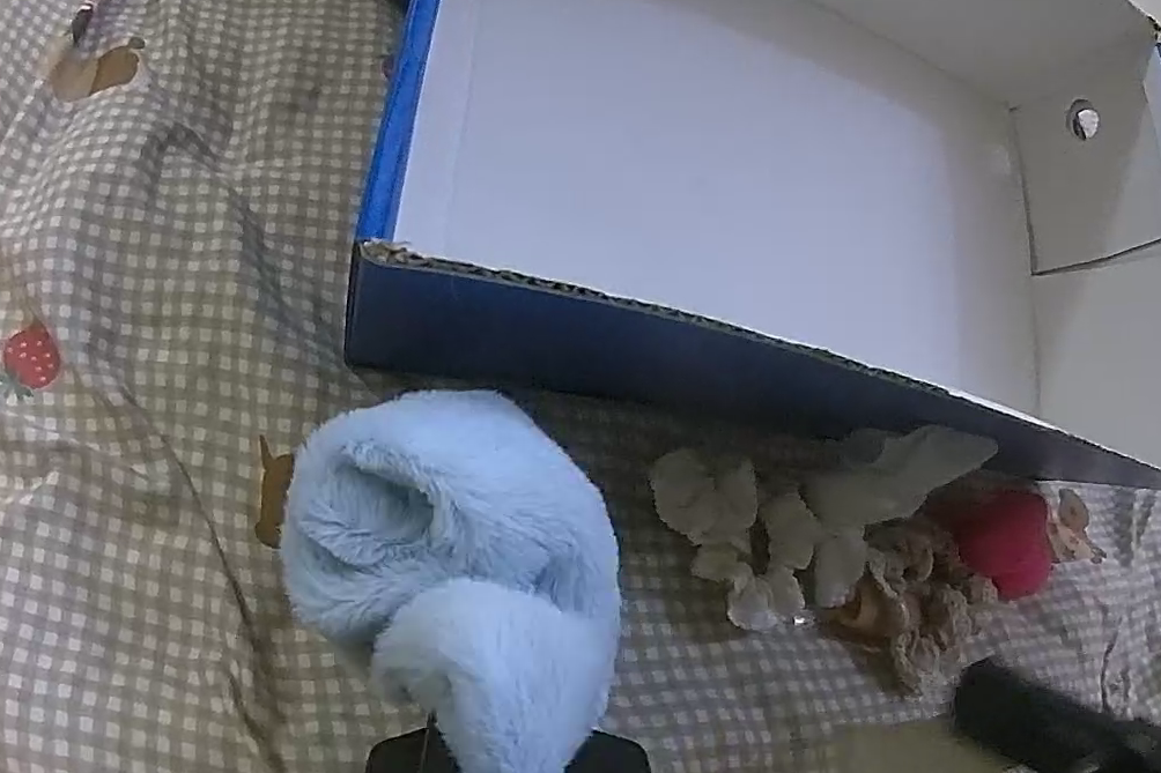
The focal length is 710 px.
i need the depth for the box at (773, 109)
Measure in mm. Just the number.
253

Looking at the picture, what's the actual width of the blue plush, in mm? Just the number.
60

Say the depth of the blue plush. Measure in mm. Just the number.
103

